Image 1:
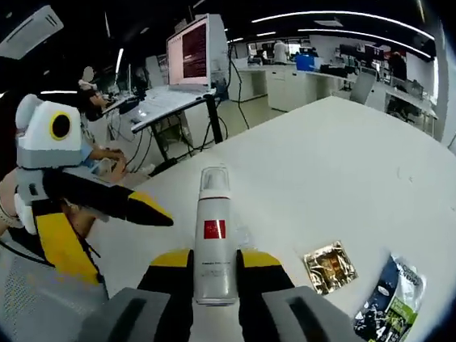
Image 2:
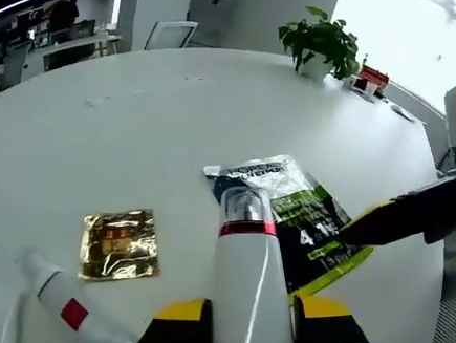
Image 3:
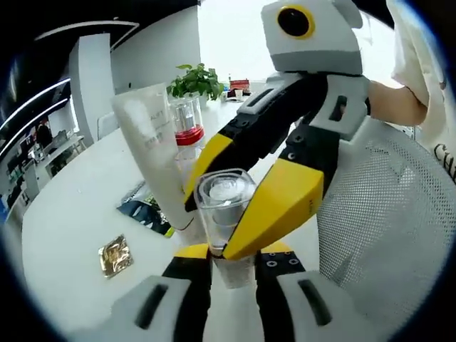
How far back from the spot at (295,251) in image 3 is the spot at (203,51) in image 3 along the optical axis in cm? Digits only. 169.6
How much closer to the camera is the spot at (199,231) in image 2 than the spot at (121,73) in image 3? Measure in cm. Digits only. 197.3
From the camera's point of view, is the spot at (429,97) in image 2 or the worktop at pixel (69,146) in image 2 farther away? spot at (429,97) in image 2
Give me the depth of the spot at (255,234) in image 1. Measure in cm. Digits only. 23.2
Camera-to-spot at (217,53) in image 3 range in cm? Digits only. 185.3
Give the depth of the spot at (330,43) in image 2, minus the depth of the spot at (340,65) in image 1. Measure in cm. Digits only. -267.0
